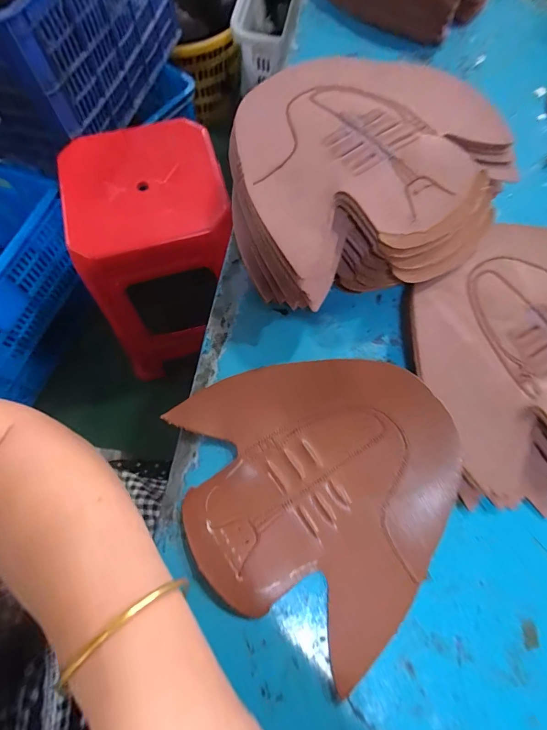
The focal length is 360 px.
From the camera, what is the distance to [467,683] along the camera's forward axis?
0.658ft

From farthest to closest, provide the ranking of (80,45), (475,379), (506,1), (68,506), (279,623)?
1. (80,45)
2. (506,1)
3. (475,379)
4. (279,623)
5. (68,506)

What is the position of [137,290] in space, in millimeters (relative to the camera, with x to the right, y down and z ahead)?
(-261, -141, 698)

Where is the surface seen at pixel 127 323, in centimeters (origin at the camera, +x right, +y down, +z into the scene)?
(-30.2, -8.6, 75.4)

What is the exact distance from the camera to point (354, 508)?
229mm

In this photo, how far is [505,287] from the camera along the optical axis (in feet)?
0.823

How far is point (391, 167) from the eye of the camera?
0.240m

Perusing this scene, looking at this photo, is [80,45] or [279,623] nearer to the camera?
[279,623]

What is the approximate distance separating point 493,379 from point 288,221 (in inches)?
6.46

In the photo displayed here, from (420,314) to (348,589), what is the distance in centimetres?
17.9

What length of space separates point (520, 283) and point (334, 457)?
0.576 feet

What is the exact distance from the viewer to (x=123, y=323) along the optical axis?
75.1cm

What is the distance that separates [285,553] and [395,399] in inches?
4.67

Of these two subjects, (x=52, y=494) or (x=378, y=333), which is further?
(x=378, y=333)

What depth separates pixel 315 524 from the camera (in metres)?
0.226

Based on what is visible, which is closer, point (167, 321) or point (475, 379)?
point (475, 379)

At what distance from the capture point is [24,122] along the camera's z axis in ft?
2.457

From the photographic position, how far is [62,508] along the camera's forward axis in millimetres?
176

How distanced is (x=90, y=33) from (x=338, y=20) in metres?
0.603

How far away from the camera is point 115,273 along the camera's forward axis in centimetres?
65.3

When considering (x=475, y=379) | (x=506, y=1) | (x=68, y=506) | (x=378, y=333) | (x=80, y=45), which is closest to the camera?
(x=68, y=506)

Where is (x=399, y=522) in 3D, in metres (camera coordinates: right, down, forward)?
(0.078, 0.096, 0.224)

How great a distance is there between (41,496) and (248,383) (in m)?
0.135
